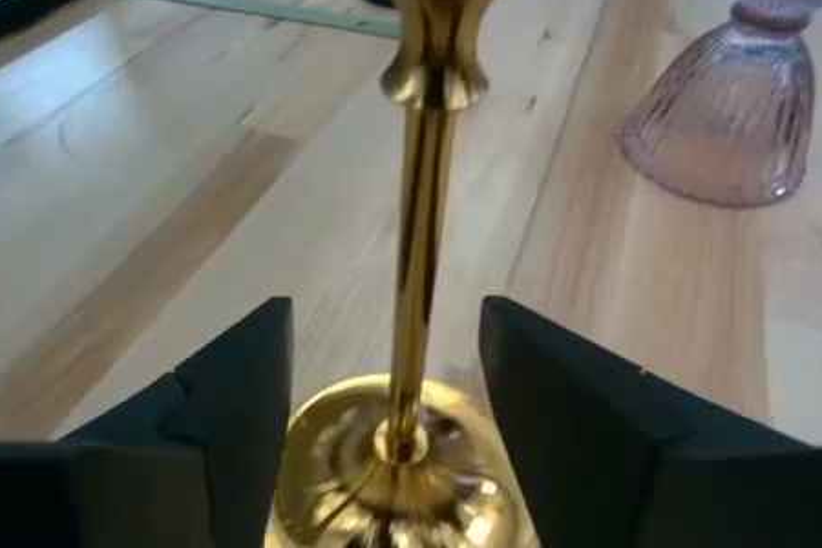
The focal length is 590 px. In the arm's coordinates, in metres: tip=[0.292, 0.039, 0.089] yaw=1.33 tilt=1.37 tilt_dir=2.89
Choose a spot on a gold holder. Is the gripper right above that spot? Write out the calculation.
Gold holder: at (395, 468)
Going straight down, the gripper lands at: (375, 467)
Offset right in the image ~ 0.004 m
Offset up in the image ~ -0.001 m
Image right, in the arm's axes = (cos(yaw), sin(yaw)) = (cos(1.33), sin(1.33)) = (0.238, 0.971)
Image up, in the arm's axes = (-sin(yaw), cos(yaw)) = (-0.971, 0.238)
Move = offset right * image right + offset up * image up = 0.004 * (0.238, 0.971) + (-0.001) * (-0.971, 0.238) = (0.002, 0.004) m
Goal = tip + move = (0.292, 0.039) + (0.002, 0.004) = (0.294, 0.043) m
Length of the move = sqrt(0.002**2 + 0.004**2) = 0.004 m
Lined up (within 0.02 m)? 0.004 < 0.02, so yes
